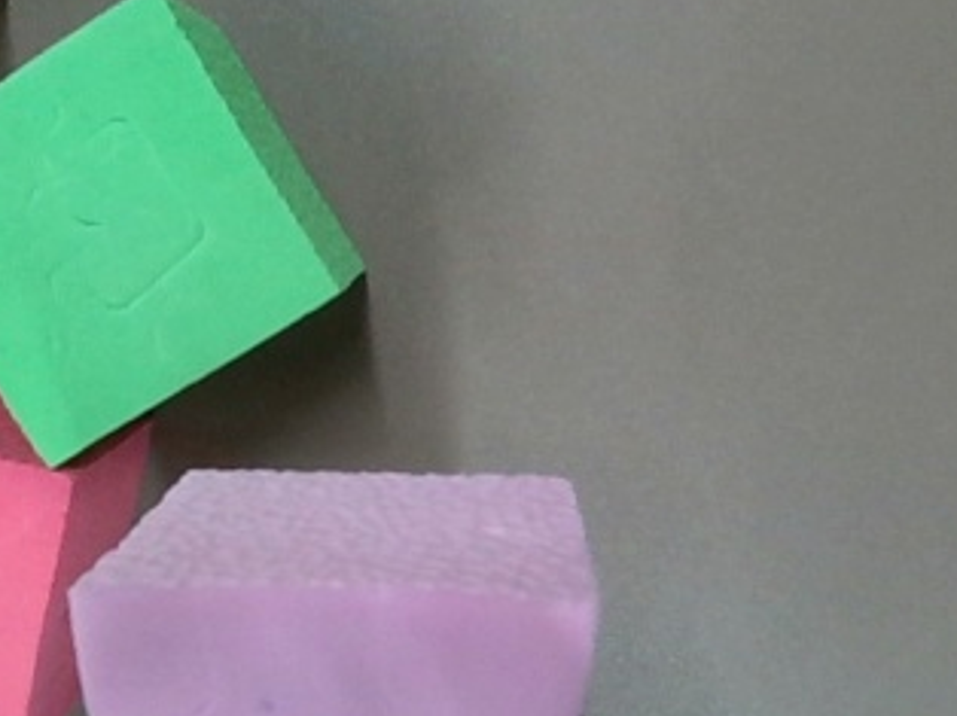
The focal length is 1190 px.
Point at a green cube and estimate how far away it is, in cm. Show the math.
Location: (108, 223)
Opposite edges: (15, 70), (214, 369)
Apparent size = sqrt((214 - 15)^2 + (369 - 70)^2) = 359 px
Physical size ≈ 6.0 cm
Depth = focal length * physical size / apparent size = 1190 * 6.0 / 359 = 19.9 cm
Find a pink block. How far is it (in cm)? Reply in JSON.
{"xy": [336, 696], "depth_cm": 13.2}
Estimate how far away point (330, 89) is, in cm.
25.5
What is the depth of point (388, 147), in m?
0.257
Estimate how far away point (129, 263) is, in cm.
20.0
